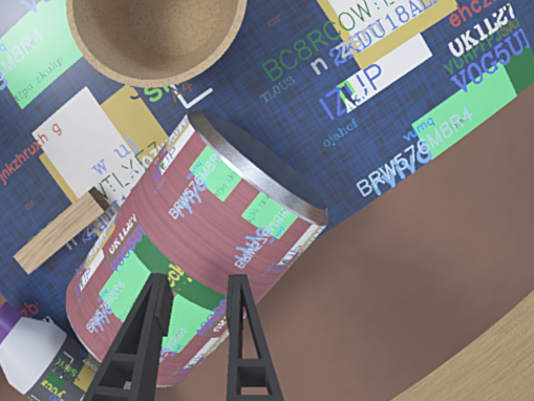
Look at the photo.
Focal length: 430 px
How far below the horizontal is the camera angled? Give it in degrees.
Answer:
72
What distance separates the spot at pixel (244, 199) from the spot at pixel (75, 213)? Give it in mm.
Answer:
113
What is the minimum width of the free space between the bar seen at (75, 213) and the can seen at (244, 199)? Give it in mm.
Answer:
14
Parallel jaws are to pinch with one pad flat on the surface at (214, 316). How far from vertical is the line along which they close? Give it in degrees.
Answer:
28
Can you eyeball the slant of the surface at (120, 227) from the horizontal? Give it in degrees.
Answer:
61
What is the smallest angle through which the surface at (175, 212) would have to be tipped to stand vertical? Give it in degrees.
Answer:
61
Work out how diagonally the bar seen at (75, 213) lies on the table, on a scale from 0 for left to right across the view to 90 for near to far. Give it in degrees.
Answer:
36
